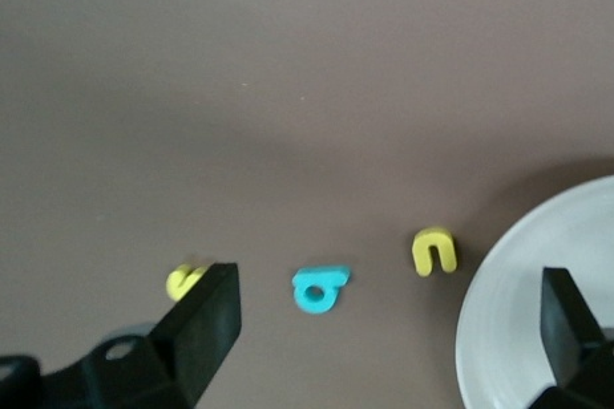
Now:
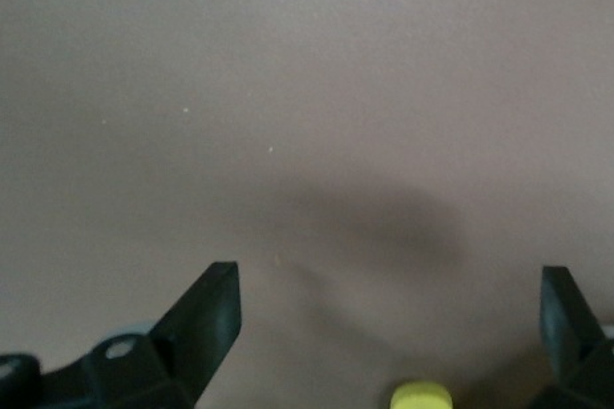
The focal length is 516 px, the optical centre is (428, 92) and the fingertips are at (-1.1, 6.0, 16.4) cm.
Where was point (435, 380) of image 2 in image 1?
[440, 224]
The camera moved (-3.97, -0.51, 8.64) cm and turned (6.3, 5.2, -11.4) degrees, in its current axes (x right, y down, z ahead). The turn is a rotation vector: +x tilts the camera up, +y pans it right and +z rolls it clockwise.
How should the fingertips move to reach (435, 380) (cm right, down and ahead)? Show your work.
Same point in image 1: (440, 224)
Lens distortion: small
With the camera's turn undone = (440, 224) rotated by (-6.3, -5.2, 11.4) degrees = (360, 282)
Parallax in y = 282 − 380 = -98 px
Pixels from centre = 282 − 92 = 190 px
Depth = (focal length × move down − pixels from centre × move ahead) / parallax = (516 × (-0.51) − 190 × 8.64) / (-98) = (-263.16 − 1641.6) / (-98) = -1904.76 / (-98) = 19.4 cm
Right of the camera ≈ 0.2 cm
Down from the camera ≈ 11.0 cm
From the fingertips = (right, down, depth) − fingertips = (0.2, 11.0, 19.4) − (-1.1, 6.0, 16.4) = (1.3, 5.0, 3.0) cm
If I closed now, would that point be between the fingertips? no
